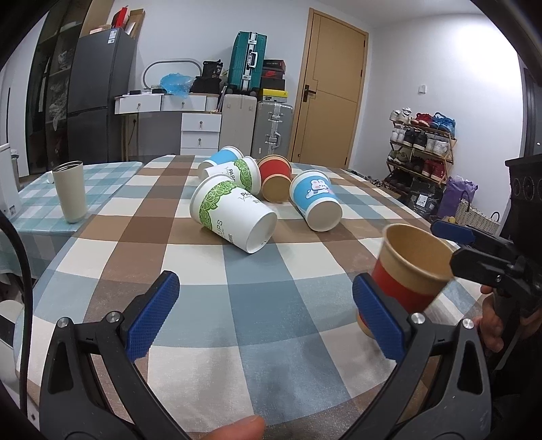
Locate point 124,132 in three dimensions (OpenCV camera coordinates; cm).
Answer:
(-158.2, -91.4, 180.3)

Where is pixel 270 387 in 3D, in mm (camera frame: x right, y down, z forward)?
(3, 125, 113)

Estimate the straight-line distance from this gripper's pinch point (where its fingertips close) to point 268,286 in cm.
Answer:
9.2

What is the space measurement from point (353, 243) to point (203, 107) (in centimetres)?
213.2

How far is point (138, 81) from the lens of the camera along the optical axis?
1.663 m

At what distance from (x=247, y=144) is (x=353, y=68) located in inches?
83.35

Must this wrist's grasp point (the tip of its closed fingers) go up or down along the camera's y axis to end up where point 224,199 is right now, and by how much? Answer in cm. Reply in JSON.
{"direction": "up", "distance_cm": 5.3}

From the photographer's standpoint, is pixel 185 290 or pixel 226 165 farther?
pixel 226 165

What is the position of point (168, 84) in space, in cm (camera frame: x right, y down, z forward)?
(-102.7, -136.7, 169.7)

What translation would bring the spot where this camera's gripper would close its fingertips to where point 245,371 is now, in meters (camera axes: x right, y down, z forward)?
(-0.015, 0.083, -0.008)

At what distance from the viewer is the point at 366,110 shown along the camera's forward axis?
2.710m

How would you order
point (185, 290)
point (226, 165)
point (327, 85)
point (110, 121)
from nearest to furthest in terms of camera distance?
point (185, 290) < point (226, 165) < point (110, 121) < point (327, 85)

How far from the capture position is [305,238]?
31.2cm

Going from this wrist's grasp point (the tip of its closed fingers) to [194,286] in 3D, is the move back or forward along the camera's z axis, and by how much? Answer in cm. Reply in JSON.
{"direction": "forward", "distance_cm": 6.4}

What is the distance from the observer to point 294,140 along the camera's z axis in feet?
8.838

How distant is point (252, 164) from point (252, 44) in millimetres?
2143

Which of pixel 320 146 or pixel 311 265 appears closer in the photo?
pixel 311 265

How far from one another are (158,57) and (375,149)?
3089mm

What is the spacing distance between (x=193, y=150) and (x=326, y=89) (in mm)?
1971

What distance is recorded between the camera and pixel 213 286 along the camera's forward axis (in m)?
0.200

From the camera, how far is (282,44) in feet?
6.599

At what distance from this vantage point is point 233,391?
0.347 ft

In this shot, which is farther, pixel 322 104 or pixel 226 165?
pixel 322 104

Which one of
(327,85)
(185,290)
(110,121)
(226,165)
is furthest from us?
(327,85)

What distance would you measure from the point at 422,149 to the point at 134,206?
2.389 meters

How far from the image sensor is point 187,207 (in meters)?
0.349

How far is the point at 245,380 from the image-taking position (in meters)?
0.115
